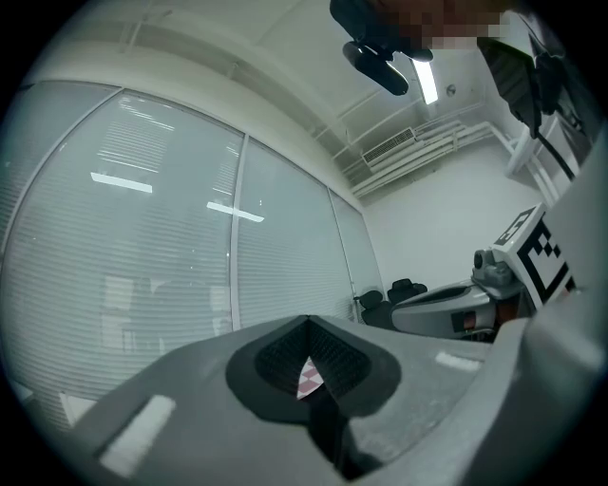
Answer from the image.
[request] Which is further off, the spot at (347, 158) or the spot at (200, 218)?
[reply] The spot at (347, 158)
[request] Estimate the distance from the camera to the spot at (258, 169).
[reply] 0.94 metres
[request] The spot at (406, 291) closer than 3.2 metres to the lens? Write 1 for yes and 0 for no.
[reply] 1
